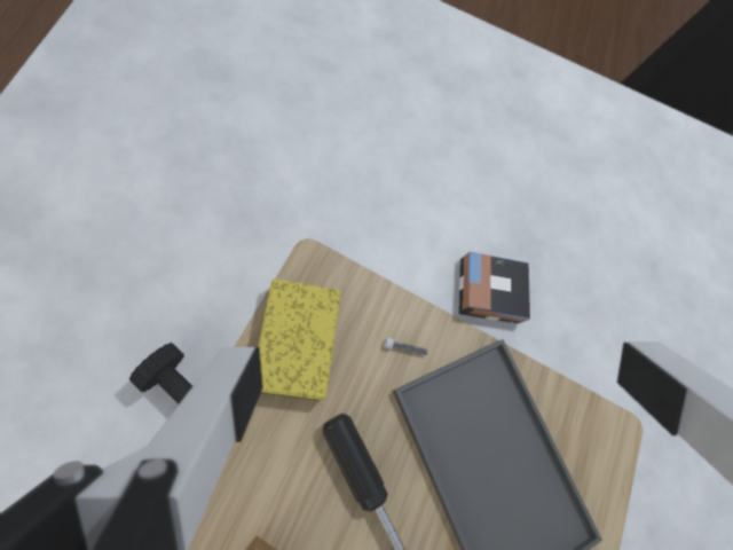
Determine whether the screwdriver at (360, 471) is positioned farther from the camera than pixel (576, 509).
No
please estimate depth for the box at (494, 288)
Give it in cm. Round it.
41
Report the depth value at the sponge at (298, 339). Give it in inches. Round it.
14
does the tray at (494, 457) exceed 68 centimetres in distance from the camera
No
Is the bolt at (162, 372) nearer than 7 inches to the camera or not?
No
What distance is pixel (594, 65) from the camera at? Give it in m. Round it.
1.57
